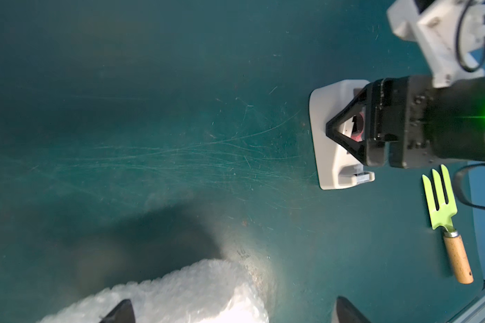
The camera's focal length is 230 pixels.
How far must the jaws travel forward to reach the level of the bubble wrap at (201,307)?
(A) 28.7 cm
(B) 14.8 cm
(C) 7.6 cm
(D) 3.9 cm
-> (D)
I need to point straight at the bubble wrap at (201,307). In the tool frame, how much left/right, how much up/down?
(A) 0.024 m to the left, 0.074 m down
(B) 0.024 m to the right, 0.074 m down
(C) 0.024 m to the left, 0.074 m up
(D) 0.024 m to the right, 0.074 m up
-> (A)
